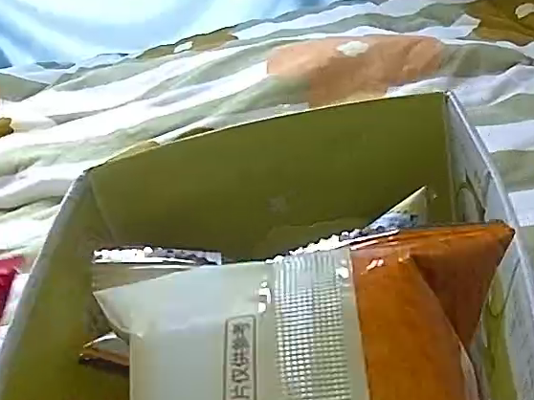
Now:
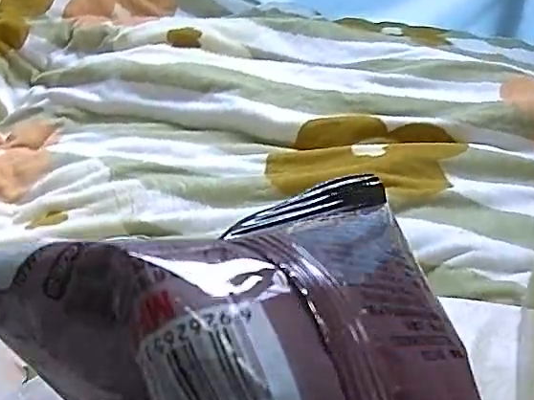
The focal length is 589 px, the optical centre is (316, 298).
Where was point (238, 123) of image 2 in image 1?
[44, 191]
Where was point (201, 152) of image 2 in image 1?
[21, 227]
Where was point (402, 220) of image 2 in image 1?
hidden
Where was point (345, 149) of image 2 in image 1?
hidden
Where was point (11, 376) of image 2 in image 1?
out of view
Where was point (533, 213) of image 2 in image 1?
hidden
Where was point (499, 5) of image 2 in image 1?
out of view
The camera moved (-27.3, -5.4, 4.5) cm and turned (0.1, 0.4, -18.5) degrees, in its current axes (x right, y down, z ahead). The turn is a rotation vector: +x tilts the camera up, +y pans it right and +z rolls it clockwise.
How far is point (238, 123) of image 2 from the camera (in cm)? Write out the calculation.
Same point in image 1: (44, 191)
Lens distortion: too large to triangulate
Depth ≈ 89.1 cm
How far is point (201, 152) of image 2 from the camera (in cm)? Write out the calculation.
Same point in image 1: (21, 227)
Lens distortion: too large to triangulate
Depth ≈ 85.3 cm
